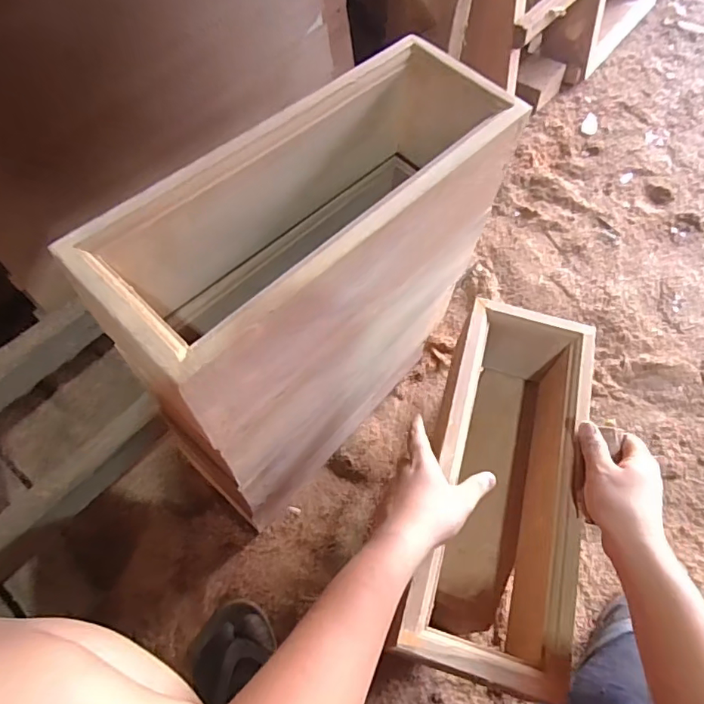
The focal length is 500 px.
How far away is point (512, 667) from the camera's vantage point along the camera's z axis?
16.43 inches

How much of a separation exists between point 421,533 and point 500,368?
0.28 meters

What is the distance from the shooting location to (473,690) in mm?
636

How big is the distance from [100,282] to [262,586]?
53.2 cm

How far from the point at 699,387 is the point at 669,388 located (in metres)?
0.05

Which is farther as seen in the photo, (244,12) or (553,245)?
(553,245)

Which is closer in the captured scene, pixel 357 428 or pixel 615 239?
pixel 357 428

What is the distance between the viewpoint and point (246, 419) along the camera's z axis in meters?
0.42

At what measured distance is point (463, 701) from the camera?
63.1 centimetres

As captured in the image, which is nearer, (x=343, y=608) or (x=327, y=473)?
(x=343, y=608)

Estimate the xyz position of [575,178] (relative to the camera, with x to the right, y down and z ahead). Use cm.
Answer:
(48.9, -38.0, 109.9)

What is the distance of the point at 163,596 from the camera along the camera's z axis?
679mm

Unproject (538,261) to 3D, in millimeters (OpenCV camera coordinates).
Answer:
(369, -178, 988)

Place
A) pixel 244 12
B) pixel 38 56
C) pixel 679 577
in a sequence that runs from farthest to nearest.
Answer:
pixel 244 12, pixel 38 56, pixel 679 577

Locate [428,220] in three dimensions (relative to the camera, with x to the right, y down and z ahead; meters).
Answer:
(0.067, -0.115, 0.437)

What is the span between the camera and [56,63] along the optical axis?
0.67m

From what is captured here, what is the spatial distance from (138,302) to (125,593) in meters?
0.52

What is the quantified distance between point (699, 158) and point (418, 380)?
0.91 metres

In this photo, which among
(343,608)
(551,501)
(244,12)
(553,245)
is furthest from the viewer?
(553,245)

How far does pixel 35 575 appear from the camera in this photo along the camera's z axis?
63.9 cm

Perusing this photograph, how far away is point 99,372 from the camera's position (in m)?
0.81

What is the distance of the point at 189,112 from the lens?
0.86 meters

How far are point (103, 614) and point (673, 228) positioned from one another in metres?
1.23
